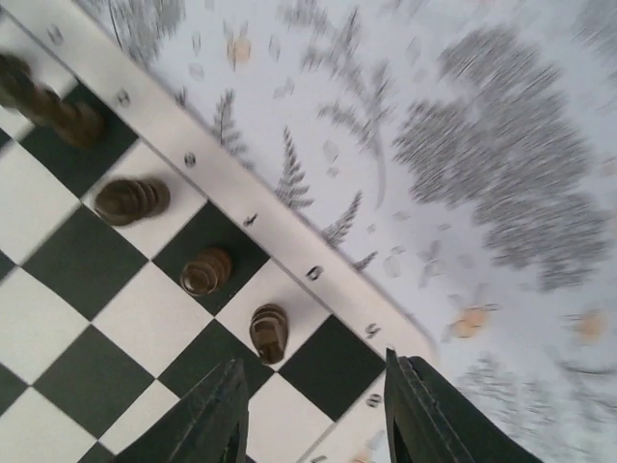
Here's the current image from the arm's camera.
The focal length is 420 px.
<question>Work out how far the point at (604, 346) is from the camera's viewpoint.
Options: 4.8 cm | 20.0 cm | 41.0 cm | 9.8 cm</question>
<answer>20.0 cm</answer>
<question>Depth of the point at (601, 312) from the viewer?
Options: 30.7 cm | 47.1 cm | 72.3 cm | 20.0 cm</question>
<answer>20.0 cm</answer>
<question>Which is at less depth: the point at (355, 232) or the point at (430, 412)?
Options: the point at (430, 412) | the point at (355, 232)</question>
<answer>the point at (430, 412)</answer>
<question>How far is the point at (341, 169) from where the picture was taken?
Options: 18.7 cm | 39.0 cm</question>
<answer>18.7 cm</answer>
